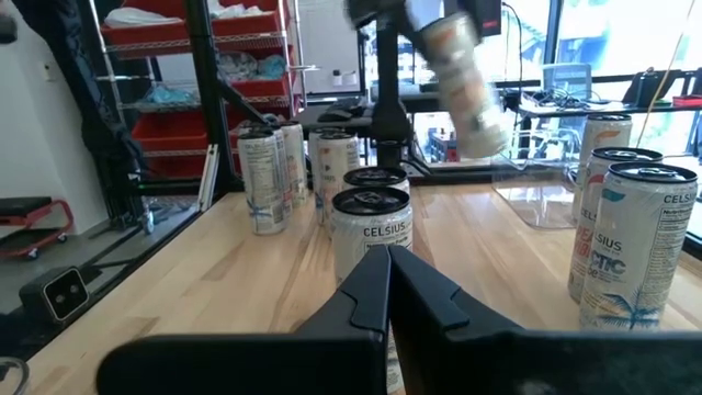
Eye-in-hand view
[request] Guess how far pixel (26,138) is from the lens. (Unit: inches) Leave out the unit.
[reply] 104.2
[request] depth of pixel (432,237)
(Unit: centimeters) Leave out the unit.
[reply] 53.6
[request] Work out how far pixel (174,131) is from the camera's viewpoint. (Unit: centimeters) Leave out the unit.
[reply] 289.8
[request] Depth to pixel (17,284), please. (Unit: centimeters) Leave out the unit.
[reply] 214.0
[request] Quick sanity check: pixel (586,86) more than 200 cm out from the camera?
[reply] Yes.
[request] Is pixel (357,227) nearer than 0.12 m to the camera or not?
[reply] No.
